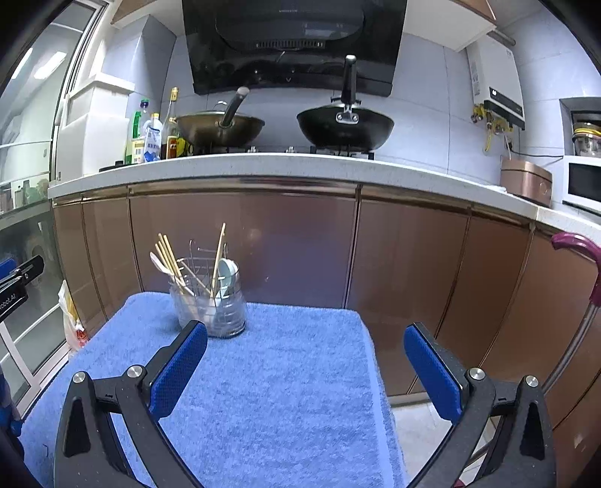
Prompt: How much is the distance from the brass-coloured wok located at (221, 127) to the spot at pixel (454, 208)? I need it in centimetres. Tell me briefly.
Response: ~66.2cm

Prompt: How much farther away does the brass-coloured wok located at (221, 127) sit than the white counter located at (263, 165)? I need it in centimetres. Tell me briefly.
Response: Approximately 15.1cm.

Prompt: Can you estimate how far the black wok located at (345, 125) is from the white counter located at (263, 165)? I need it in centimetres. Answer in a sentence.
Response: That's roughly 29.6cm.

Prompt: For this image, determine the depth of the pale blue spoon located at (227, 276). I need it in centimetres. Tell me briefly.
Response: Roughly 37.9cm.

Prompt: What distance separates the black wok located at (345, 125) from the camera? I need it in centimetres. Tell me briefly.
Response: Estimated at 55.8cm.

